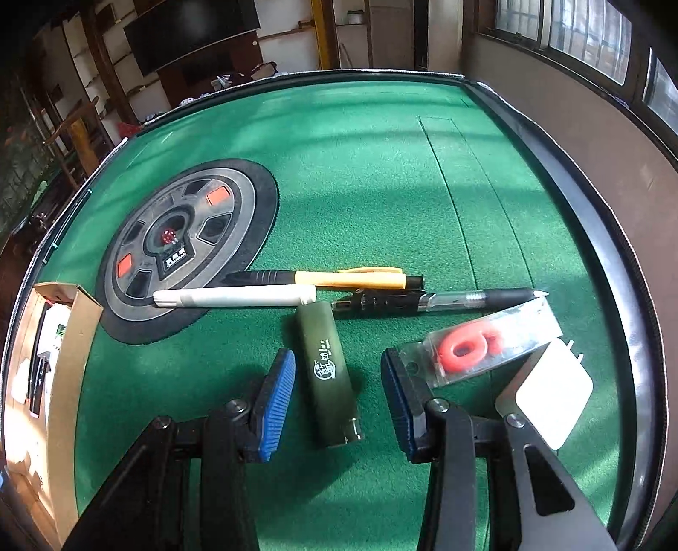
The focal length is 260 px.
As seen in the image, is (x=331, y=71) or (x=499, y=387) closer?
(x=499, y=387)

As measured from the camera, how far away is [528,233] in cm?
17.4

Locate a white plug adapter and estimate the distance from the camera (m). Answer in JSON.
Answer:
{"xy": [549, 395], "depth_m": 0.089}

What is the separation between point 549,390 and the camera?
0.091 metres

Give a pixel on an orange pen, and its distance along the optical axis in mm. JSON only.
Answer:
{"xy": [327, 278], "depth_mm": 158}

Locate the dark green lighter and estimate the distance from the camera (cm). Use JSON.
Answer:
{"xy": [329, 374], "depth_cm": 12.3}

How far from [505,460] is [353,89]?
0.497m

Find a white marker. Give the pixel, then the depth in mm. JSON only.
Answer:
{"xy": [235, 296], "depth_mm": 158}

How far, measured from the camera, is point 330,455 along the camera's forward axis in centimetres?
11.1

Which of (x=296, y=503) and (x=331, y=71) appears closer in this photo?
(x=296, y=503)

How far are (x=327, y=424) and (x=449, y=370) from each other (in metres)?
0.066

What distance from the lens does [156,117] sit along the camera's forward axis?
1828mm

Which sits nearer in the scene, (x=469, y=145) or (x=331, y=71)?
(x=469, y=145)

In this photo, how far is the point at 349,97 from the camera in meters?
0.352

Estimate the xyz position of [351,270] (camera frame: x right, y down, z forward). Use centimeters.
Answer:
(0.7, -0.3, 16.1)

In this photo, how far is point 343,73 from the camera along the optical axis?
0.421 metres

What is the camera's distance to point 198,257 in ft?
0.631

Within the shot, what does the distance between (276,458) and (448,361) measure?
0.104m

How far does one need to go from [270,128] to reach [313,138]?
8.5cm

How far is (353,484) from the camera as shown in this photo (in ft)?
0.332

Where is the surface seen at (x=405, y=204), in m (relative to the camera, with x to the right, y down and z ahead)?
(0.053, -0.056, 0.200)

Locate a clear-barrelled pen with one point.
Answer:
[442, 300]
